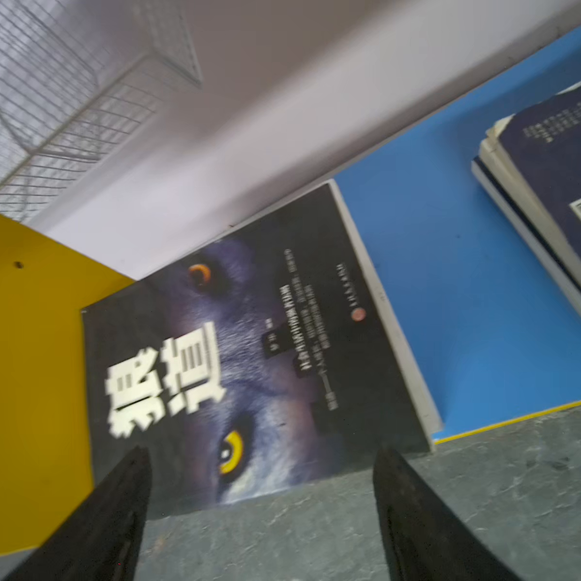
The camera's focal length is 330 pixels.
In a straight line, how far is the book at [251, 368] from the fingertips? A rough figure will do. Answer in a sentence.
The book at [251, 368] is 10 cm away.
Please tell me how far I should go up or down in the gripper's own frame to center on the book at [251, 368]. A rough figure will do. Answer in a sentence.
For the arm to point straight at the book at [251, 368], its up/down shift in the tool frame is 4 cm down.
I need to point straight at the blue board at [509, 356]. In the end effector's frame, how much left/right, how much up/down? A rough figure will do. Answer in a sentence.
It's 14 cm right and 3 cm down in the gripper's frame.
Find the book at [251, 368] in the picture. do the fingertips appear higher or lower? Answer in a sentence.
The fingertips are lower in the picture.
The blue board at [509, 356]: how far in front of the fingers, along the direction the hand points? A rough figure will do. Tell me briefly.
8 cm forward.
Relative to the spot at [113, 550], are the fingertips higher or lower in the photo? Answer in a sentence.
In the photo, the fingertips appear higher than the spot at [113, 550].
